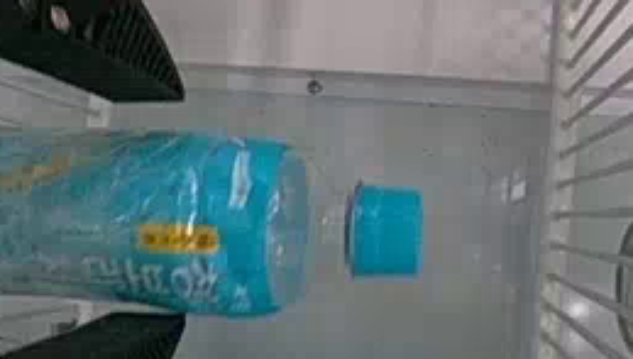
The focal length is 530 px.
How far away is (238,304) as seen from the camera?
16.1 cm

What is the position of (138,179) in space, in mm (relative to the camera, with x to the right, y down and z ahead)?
(-52, 0, 162)

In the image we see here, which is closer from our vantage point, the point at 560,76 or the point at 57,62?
the point at 57,62

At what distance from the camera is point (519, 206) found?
313 millimetres

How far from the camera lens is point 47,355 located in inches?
5.26

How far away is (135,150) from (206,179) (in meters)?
0.03

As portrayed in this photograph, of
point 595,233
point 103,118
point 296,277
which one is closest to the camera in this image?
point 296,277

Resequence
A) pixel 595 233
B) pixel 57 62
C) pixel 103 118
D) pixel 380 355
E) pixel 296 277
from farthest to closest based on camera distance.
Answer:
pixel 103 118 > pixel 380 355 > pixel 595 233 > pixel 296 277 > pixel 57 62

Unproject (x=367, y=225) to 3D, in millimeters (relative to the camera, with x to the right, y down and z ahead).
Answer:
(16, 14, 160)

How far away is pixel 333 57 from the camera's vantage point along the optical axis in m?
0.33

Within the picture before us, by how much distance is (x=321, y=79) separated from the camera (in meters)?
0.34

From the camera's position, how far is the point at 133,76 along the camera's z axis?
17.1 centimetres

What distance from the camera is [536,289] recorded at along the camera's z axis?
0.966 ft

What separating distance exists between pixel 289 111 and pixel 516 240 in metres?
0.17

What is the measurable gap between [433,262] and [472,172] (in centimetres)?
6.1

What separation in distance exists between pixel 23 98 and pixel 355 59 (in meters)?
0.19

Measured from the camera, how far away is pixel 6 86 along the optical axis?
0.29 m

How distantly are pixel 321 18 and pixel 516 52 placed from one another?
0.12 metres

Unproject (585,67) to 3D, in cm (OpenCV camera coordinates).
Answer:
(15.0, -6.3, 28.6)

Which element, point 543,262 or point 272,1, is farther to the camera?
point 272,1

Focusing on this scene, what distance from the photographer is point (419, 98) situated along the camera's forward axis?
0.33m

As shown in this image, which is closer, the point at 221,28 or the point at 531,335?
the point at 531,335

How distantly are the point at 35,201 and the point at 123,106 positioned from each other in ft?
0.69
